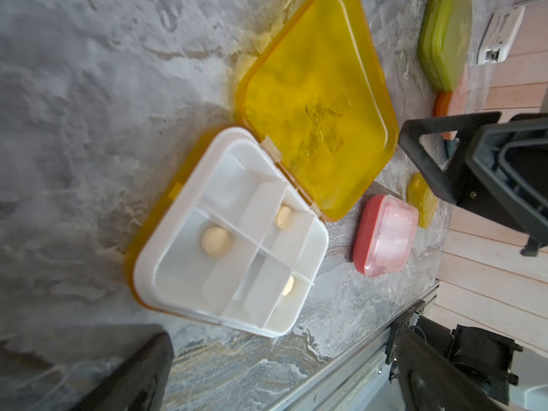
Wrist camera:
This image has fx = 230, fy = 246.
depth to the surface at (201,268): 9.6 cm.
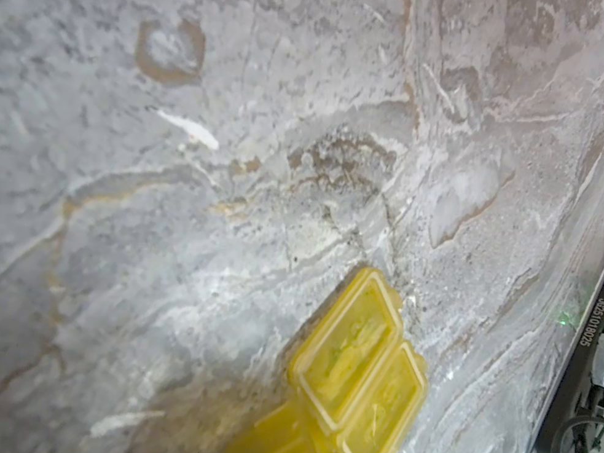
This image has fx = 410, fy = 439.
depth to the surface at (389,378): 13.0 cm.
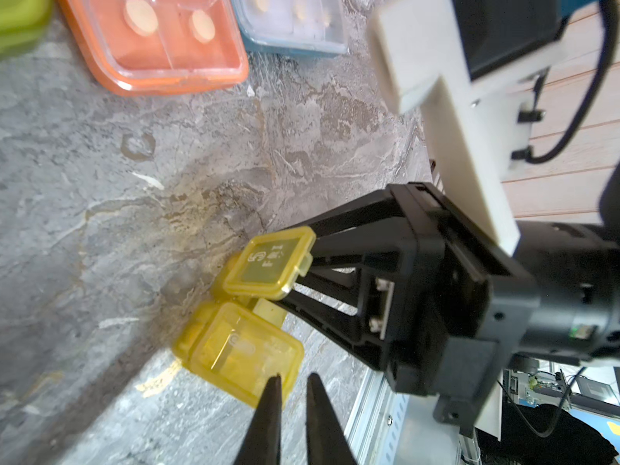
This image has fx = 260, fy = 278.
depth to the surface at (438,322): 9.2 cm.
